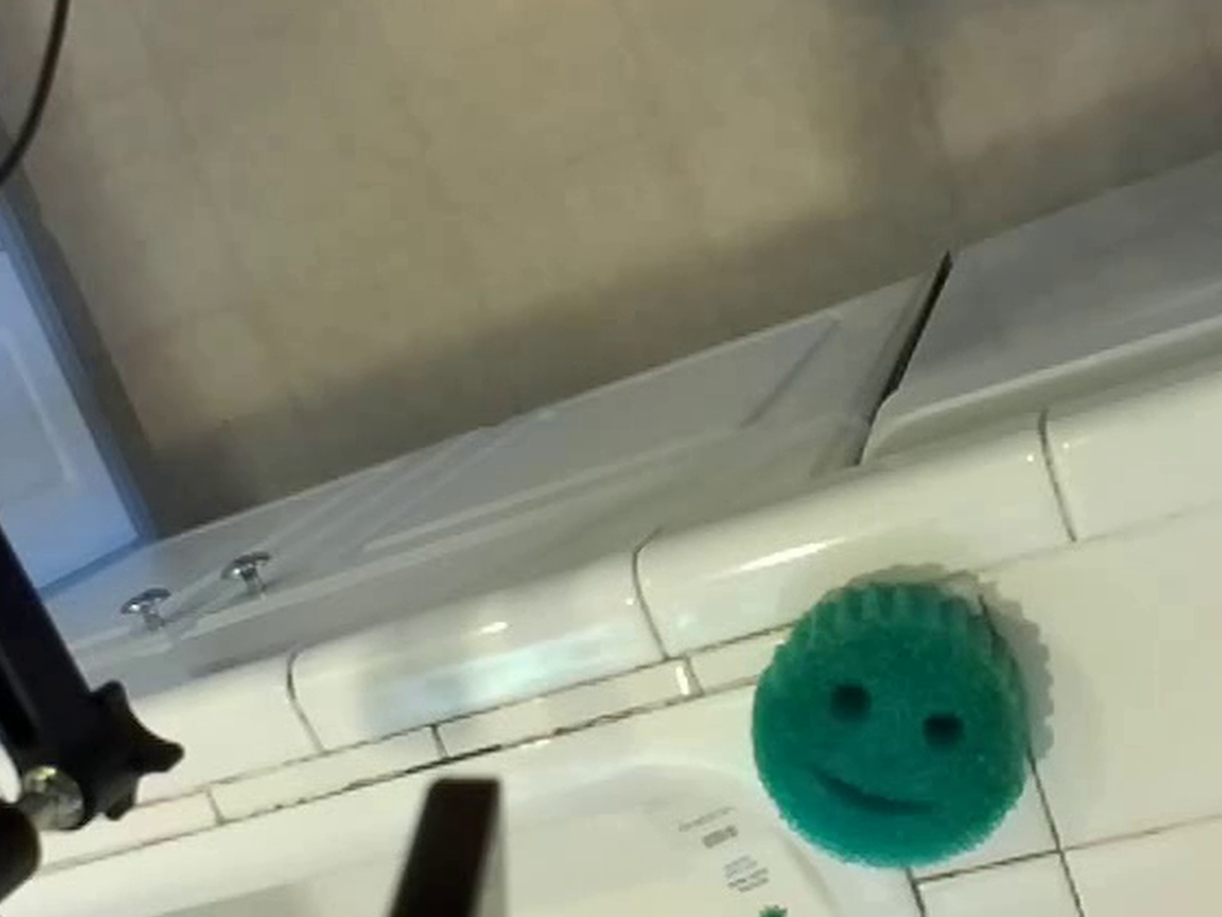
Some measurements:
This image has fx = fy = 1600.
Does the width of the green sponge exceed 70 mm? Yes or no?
Yes
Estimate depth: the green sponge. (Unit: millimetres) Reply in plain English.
The green sponge sits about 559 mm away.
